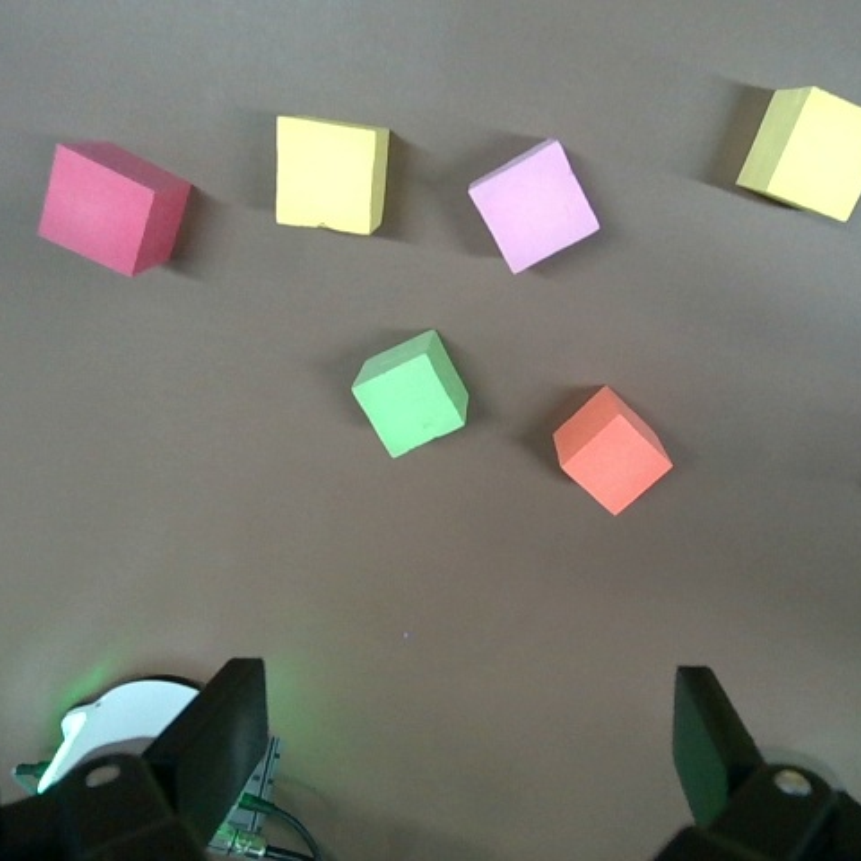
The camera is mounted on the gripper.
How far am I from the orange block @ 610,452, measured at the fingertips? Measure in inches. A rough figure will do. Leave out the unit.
14
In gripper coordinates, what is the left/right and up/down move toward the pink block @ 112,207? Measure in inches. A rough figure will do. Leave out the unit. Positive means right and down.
(-9, -7)
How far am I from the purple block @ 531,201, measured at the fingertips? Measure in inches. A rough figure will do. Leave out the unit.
14
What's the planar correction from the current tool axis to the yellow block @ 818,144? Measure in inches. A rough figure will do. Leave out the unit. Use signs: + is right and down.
(8, -9)
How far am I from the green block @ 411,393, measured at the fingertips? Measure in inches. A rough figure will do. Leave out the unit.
13
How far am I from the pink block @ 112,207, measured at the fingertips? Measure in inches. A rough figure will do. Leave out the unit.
16
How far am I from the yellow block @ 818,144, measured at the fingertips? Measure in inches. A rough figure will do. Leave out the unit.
16
